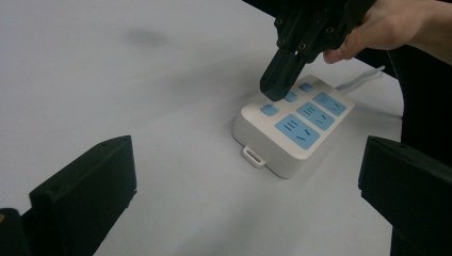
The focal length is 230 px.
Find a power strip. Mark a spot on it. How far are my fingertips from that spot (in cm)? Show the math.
Where the fingertips would meet: pixel (245, 143), depth ≈ 11.4 cm
Power strip: pixel (281, 130), depth ≈ 20.0 cm
Ahead = object depth - fingertip depth = 20.0 - 11.4 = 8.6 cm
Right of the fingertips ≈ 3.9 cm
Down from the fingertips ≈ -0.5 cm
Total distance = √(ahead² + right² + down²) = √(8.6² + 3.9² + (-0.5)²) = 9.5 cm
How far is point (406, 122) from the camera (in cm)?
36.4
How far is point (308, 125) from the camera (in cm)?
21.8
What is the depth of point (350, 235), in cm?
17.9
